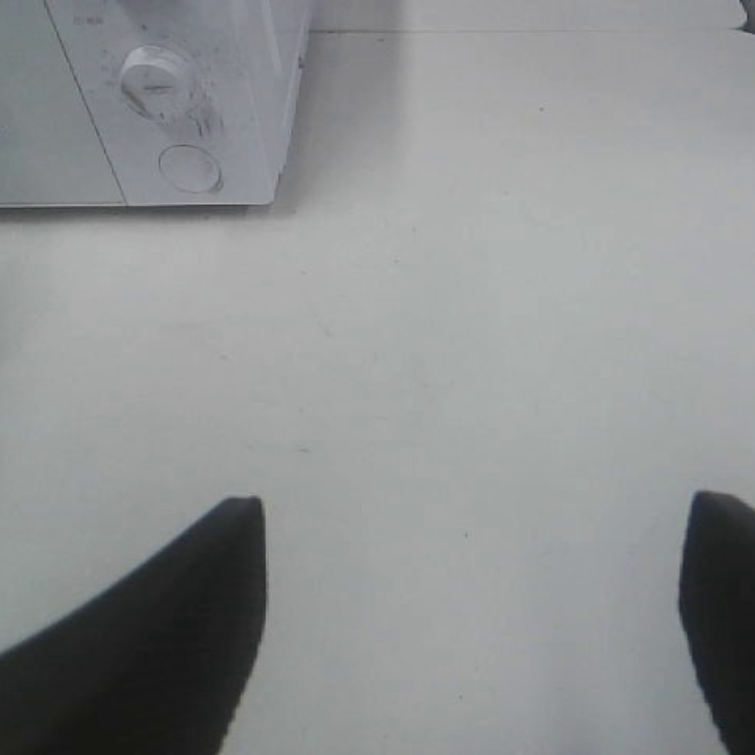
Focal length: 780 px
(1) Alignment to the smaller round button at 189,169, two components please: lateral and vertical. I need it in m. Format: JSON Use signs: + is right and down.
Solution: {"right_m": -0.17, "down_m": 0.00}
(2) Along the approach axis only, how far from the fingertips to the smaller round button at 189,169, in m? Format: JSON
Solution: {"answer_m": 0.39}
